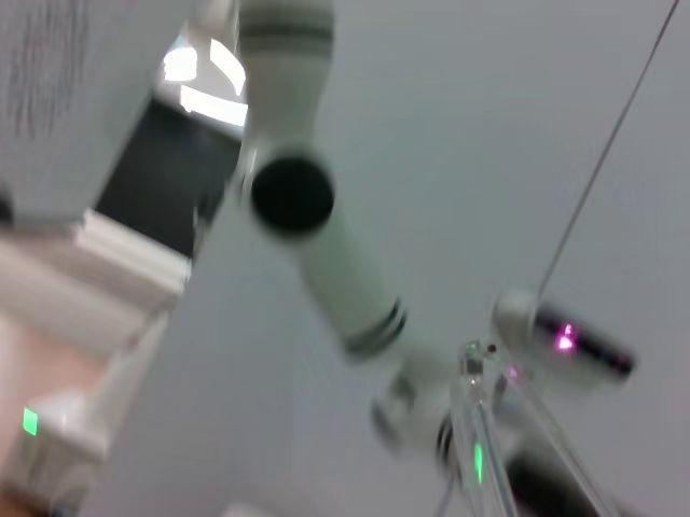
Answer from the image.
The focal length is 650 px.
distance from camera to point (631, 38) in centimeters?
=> Depth: 80 cm.
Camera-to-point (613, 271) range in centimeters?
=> It's 79 cm away.
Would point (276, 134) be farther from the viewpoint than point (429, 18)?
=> No.
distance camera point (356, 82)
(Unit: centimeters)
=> Point (356, 82) sits about 81 cm away.
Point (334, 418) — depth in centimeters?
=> Point (334, 418) sits about 79 cm away.
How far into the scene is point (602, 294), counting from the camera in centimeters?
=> The depth is 78 cm.
